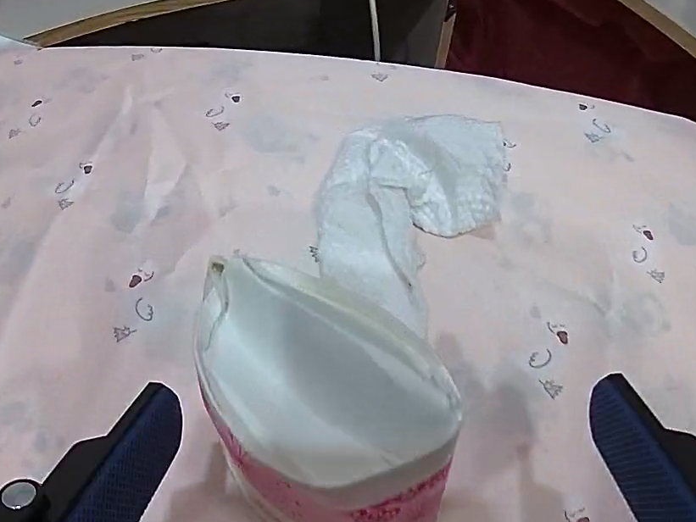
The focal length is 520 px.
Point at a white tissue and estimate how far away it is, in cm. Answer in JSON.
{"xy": [429, 173], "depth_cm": 22.1}
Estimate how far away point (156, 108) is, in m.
0.266
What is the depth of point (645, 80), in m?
0.434
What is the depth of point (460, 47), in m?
0.708
